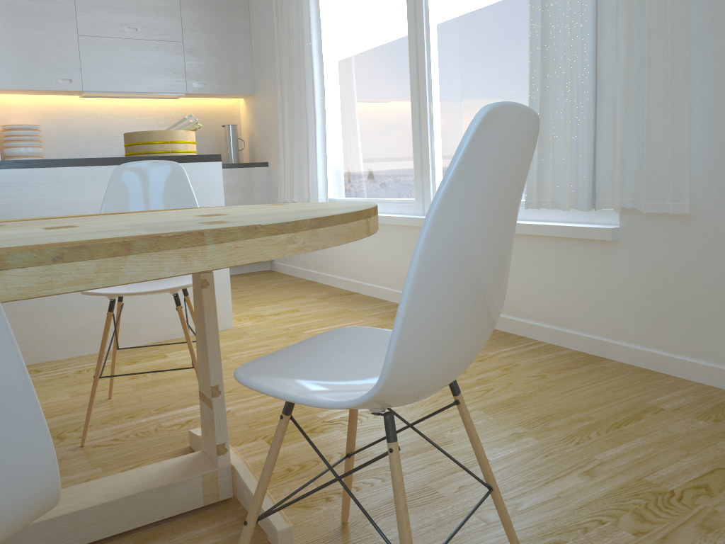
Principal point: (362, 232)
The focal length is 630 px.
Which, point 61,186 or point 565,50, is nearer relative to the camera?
point 565,50

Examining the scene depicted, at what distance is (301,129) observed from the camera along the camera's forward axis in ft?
15.0

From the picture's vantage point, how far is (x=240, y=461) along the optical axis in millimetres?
1593

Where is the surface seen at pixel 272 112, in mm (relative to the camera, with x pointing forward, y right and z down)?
(5242, -755, -1005)

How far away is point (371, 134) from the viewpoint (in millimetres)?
4141

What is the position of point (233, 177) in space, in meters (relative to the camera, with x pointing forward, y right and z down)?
(5.26, -1.08, -0.46)

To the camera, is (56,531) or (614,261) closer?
(56,531)

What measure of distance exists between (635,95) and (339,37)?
2.56m

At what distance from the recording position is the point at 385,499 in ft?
5.11

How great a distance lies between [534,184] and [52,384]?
7.23 ft

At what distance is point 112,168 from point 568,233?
216 cm

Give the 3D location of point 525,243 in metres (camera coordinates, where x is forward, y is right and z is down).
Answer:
(2.92, 0.76, 0.05)

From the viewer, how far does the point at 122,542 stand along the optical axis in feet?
4.68

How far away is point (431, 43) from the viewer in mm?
3508

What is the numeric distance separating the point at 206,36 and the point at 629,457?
4700 millimetres

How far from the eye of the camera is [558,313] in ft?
9.14

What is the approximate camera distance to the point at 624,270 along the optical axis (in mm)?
2476

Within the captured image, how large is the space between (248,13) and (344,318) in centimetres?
320

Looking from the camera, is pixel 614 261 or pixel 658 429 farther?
pixel 614 261

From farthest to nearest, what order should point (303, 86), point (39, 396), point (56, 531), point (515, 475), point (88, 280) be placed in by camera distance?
point (303, 86), point (39, 396), point (515, 475), point (56, 531), point (88, 280)

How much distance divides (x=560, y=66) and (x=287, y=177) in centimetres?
270

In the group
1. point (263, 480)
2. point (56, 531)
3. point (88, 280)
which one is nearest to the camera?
point (88, 280)

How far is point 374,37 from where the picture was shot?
4.00 m
